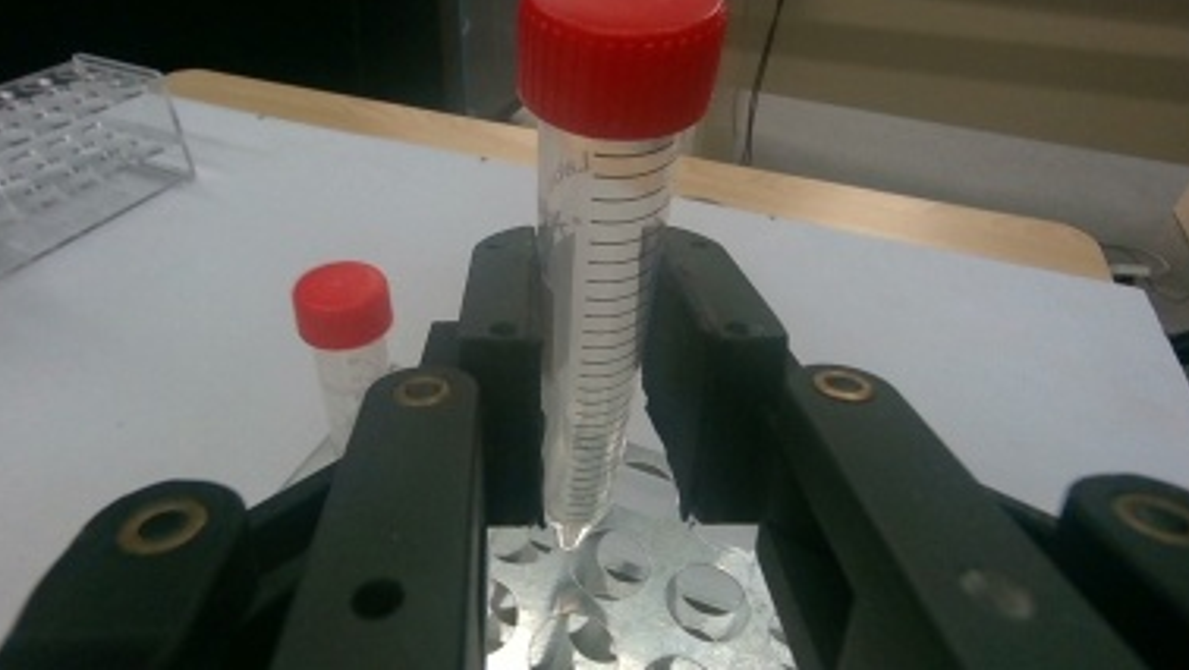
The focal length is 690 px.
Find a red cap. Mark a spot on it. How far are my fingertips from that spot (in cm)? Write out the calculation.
Where the fingertips would meet: pixel (597, 332), depth ~ 11.2 cm
Red cap: pixel (341, 297), depth ~ 14.7 cm
Ahead = object depth - fingertip depth = 14.7 - 11.2 = 3.5 cm
Right of the fingertips ~ -5.2 cm
Down from the fingertips ~ -0.5 cm
Distance = sqrt(ahead**2 + right**2 + down**2) = sqrt(3.5**2 + (-5.2)**2 + (-0.5)**2) = 6.3 cm
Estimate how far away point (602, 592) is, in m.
0.153
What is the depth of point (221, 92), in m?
0.635
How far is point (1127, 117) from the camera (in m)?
1.228
